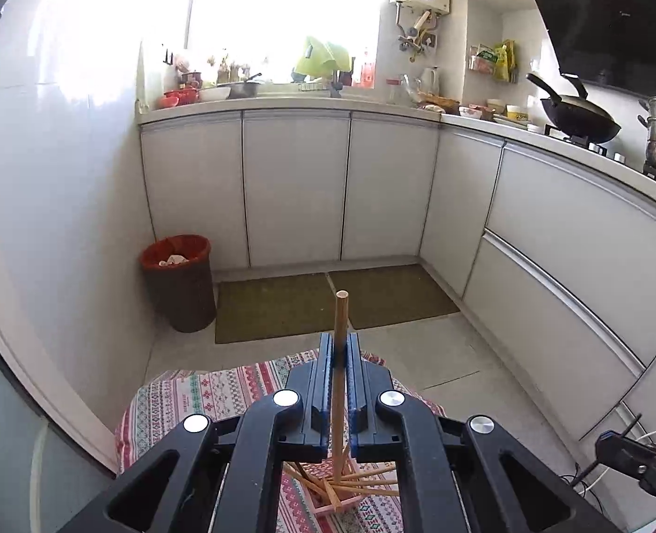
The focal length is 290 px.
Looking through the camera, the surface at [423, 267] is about 1423 millimetres away.
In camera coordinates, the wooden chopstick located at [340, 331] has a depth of 119 millimetres.
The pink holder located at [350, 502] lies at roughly 261 millimetres from the camera.
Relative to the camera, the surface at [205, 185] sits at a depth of 986 millimetres.
